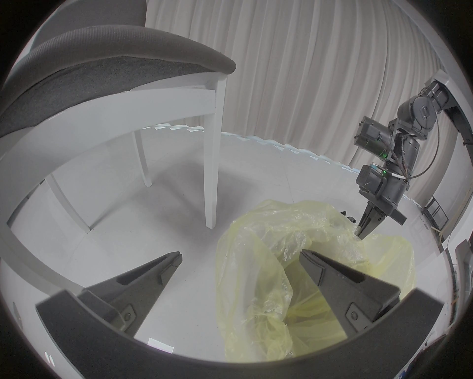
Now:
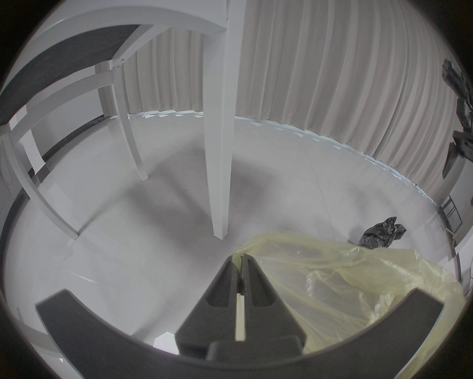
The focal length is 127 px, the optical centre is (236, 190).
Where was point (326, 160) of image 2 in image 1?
[301, 170]
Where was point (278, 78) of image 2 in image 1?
[262, 99]
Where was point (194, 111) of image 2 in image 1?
[187, 125]
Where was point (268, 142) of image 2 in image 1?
[251, 156]
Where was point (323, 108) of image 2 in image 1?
[301, 124]
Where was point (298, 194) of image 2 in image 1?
[272, 198]
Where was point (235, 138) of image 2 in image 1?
[223, 153]
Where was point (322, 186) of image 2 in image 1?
[294, 191]
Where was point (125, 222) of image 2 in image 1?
[134, 219]
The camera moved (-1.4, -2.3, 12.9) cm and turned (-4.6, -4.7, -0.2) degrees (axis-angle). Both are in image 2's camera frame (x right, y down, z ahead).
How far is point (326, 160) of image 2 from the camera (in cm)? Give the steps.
Same point in image 1: (301, 170)
Lens distortion: too large to triangulate
Depth by eye ≈ 66.4 cm
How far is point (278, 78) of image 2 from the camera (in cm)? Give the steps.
Same point in image 1: (262, 99)
Lens distortion: too large to triangulate
Depth by eye ≈ 74.9 cm
